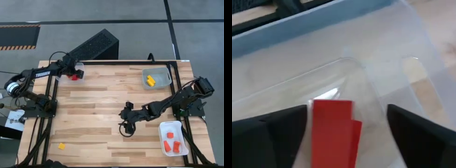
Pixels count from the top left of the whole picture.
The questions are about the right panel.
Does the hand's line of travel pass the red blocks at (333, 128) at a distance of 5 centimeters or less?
Yes.
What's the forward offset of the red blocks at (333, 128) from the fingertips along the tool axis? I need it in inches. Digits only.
0.5
